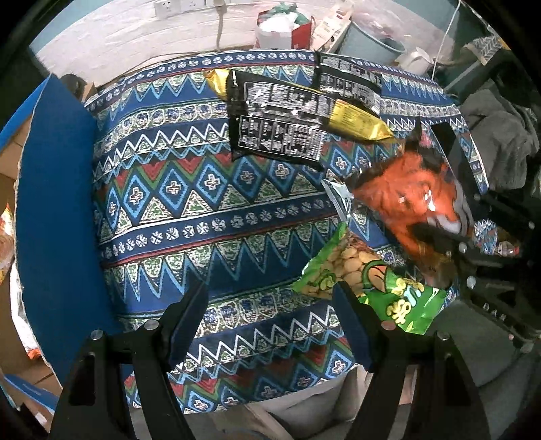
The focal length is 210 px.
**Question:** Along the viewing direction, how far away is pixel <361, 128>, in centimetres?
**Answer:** approximately 19.6 centimetres

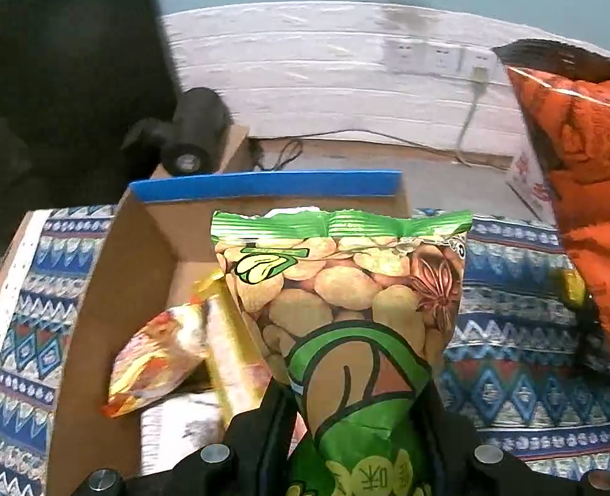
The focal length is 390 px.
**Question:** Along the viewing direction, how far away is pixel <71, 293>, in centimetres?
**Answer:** approximately 37.9 centimetres

